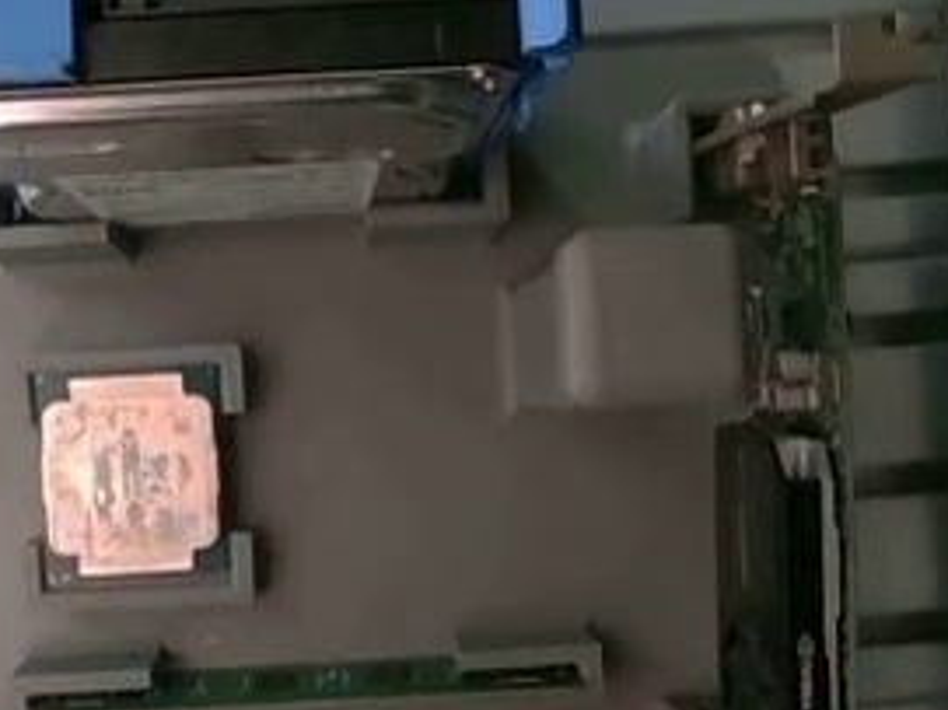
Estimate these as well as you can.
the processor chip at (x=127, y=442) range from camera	13.5 in
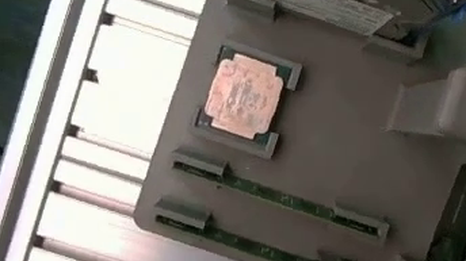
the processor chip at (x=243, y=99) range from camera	13.4 in
